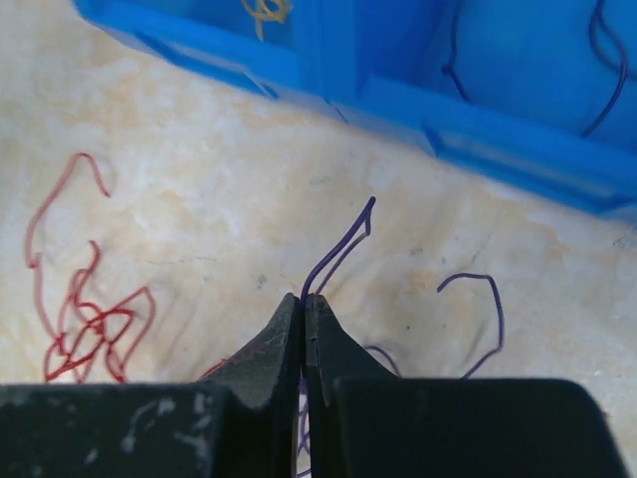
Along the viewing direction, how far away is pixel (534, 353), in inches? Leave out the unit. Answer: 7.4
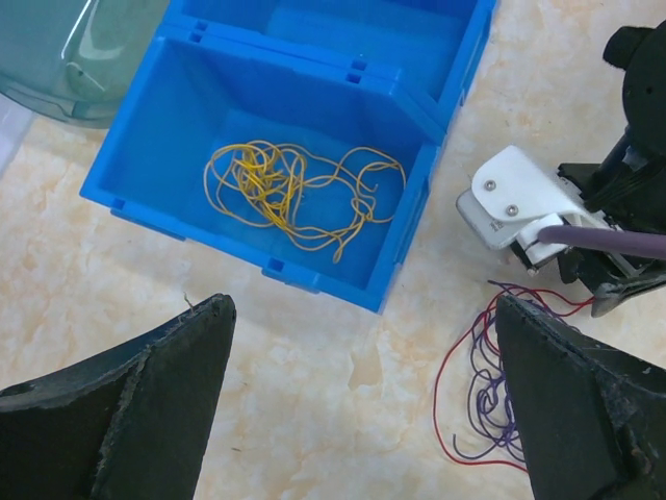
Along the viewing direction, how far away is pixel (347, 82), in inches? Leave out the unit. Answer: 12.4
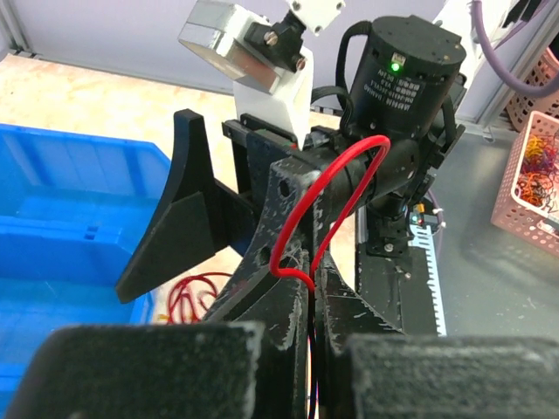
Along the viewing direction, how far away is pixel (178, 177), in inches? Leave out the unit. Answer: 9.2
